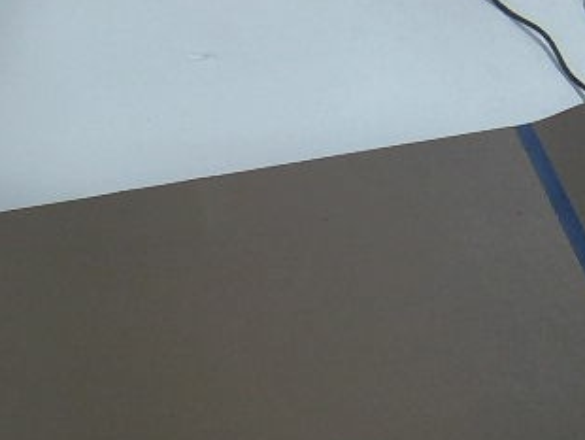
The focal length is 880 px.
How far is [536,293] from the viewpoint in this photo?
453mm

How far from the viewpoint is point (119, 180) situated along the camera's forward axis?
0.612 metres

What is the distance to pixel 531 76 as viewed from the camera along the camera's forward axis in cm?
69.0

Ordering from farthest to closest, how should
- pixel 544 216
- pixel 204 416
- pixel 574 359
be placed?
pixel 544 216 > pixel 574 359 > pixel 204 416

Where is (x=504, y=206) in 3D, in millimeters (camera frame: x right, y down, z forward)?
(115, -7, 484)

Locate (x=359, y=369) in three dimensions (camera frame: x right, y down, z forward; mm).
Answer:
(33, 73, 424)

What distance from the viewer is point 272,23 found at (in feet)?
2.334

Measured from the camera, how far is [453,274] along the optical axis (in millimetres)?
458

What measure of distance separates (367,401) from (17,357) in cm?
17.1

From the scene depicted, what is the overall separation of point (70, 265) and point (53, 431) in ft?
0.301

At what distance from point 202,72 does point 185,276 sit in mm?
265

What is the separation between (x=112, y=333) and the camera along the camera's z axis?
430mm

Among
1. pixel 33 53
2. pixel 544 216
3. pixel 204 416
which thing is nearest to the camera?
pixel 204 416

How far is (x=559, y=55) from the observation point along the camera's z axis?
70.4cm

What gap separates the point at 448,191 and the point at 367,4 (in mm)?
288

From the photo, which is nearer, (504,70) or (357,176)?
(357,176)

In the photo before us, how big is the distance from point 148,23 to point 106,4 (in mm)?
40

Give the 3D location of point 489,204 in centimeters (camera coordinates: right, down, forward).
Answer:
(10.7, -0.8, 48.5)

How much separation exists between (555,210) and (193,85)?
0.982 feet

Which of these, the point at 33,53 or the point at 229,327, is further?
the point at 33,53

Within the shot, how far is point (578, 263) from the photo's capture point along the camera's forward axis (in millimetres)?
465

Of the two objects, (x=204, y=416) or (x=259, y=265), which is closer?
(x=204, y=416)

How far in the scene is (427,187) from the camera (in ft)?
1.606
